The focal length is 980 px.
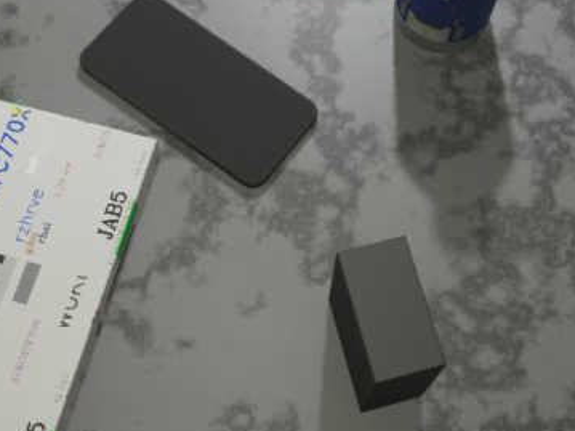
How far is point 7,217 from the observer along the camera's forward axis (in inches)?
23.01

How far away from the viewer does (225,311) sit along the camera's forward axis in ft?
1.943

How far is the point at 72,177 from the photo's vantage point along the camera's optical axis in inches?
23.36

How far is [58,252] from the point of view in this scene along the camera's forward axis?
577mm

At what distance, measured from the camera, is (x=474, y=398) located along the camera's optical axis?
57.5 cm

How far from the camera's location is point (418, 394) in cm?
56.5

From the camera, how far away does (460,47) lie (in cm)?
64.9

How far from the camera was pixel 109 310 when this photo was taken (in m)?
0.592

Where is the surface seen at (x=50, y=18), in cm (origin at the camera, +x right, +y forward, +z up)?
(-15.7, 66.0, 13.1)

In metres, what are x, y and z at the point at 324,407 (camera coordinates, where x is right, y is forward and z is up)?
(0.022, 0.573, -0.113)

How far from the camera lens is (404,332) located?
491 mm

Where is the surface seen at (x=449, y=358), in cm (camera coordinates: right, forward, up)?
(9.7, 58.3, -8.6)
